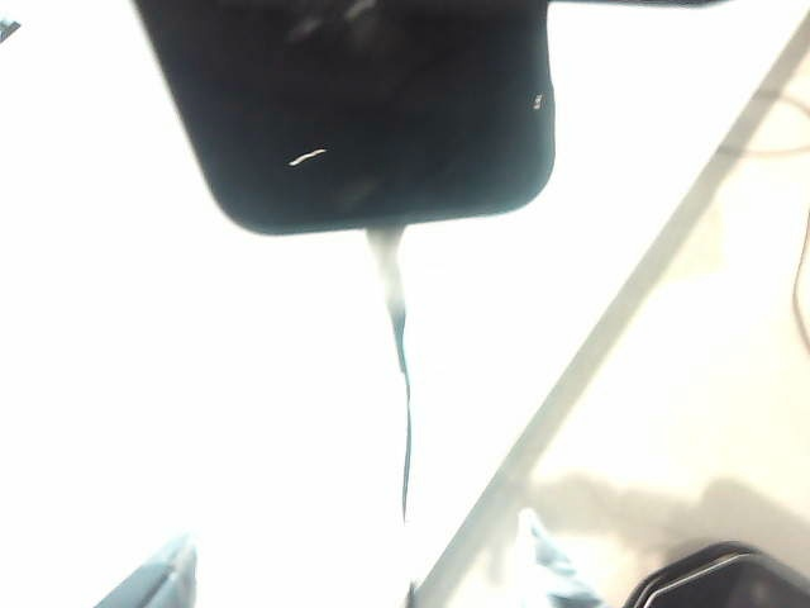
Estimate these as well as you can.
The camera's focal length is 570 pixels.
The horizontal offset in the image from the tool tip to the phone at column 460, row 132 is 1.3 inches to the right.
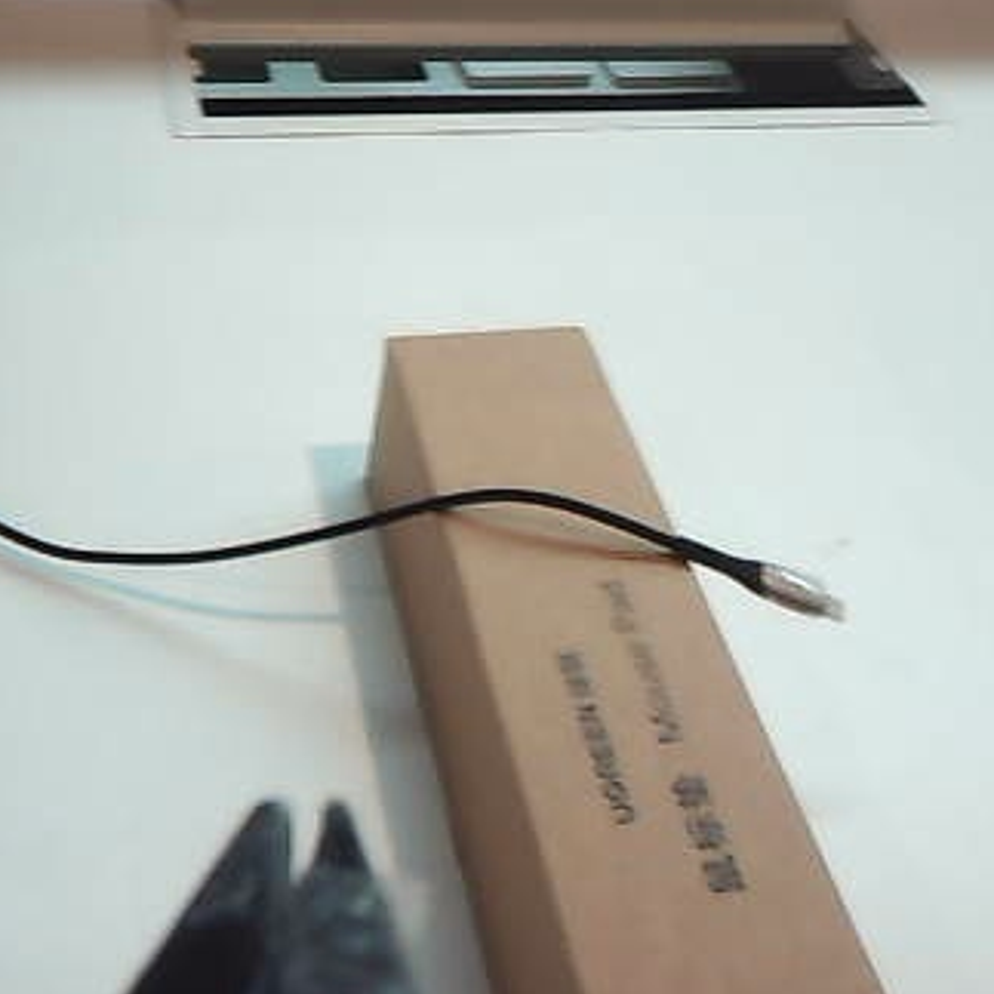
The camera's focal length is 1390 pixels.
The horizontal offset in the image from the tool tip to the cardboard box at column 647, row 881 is 2.1 inches to the right.
